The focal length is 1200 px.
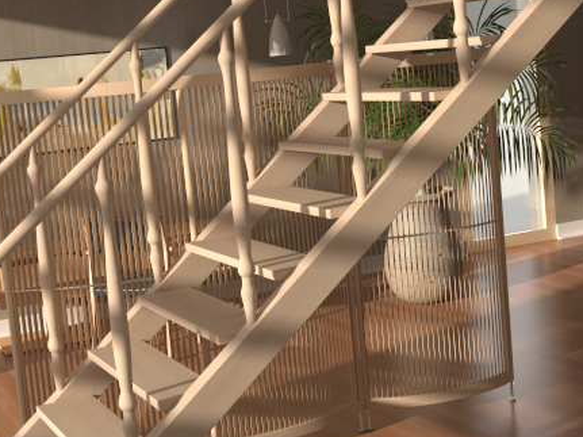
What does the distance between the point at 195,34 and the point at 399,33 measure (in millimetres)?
3642

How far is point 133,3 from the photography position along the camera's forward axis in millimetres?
8115

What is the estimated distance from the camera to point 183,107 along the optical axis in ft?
15.4

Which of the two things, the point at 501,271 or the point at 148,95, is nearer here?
the point at 148,95

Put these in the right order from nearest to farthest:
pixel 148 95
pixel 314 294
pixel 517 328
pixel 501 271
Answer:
pixel 148 95
pixel 314 294
pixel 501 271
pixel 517 328

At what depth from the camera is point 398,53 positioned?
192 inches

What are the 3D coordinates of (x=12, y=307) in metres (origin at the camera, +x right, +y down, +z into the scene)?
(-1.10, 0.35, 4.77)

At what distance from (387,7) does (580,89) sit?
6.23ft

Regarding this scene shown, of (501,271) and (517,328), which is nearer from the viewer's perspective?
(501,271)

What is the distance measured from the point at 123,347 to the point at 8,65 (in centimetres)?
466

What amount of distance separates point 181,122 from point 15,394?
2.49 metres

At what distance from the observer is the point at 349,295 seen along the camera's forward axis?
524 cm

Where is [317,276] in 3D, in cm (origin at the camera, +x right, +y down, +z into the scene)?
(8, 18, 379)

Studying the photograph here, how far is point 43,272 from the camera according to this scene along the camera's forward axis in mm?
4385

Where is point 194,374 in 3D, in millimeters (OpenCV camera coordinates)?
(-321, 514, 3981)

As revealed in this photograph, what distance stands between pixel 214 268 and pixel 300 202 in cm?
66

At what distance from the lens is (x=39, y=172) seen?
4.34 metres

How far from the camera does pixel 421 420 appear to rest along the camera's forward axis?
5.42 meters

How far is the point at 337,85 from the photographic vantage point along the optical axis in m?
4.85

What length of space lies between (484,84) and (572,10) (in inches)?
17.3

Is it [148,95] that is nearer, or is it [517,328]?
[148,95]

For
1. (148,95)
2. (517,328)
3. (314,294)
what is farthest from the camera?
(517,328)

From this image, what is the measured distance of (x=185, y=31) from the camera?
326 inches
